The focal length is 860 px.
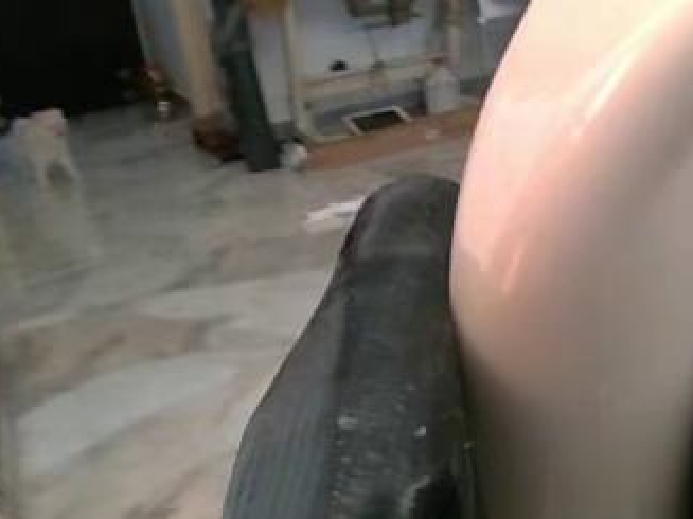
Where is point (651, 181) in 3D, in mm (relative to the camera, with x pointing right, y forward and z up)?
(21, 56, 5)

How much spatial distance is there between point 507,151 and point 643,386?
0.068ft

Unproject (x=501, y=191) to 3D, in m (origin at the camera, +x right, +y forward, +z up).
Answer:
(0.011, 0.061, 0.005)

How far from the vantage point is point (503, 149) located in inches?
2.39

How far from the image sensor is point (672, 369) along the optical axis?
0.062 metres

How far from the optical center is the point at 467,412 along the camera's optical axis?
66mm

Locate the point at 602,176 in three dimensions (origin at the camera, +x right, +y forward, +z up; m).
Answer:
(0.018, 0.057, 0.006)

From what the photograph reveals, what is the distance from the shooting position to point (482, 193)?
6.2 centimetres

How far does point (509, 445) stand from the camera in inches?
2.58

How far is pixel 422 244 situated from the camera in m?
0.072

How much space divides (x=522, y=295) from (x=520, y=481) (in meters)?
0.016

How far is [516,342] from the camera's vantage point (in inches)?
2.46

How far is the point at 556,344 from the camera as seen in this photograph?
0.062 m

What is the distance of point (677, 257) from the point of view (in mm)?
58
